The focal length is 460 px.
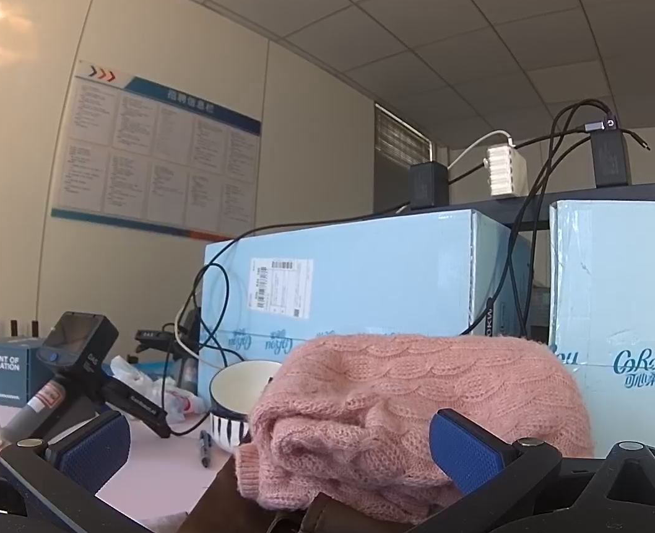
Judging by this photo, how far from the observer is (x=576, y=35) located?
2297mm

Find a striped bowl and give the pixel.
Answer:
(239,402)

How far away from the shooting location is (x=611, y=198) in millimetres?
388

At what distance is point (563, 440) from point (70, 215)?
2047mm

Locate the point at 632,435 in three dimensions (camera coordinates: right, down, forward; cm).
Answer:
(25.9, 13.2, 30.5)

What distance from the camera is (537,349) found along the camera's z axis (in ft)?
0.92

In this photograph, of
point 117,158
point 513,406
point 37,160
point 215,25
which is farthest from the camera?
point 215,25

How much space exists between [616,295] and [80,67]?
2250mm

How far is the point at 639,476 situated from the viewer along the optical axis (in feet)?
0.25

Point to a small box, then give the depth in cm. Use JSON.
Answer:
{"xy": [4, 377], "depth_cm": 53.5}

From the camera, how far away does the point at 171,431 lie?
51.7 centimetres

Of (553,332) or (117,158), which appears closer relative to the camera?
(553,332)

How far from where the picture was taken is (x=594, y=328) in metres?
0.34

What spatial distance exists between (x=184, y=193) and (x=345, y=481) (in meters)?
2.22

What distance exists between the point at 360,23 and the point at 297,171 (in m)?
1.03

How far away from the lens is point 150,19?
2088 mm

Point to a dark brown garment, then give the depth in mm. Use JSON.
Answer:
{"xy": [230, 514], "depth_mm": 229}

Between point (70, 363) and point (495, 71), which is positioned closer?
point (70, 363)

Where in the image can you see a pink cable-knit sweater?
(415, 408)

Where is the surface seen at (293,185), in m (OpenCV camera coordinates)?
(-0.205, -0.504, 2.854)

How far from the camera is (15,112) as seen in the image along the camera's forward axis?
159.0 centimetres
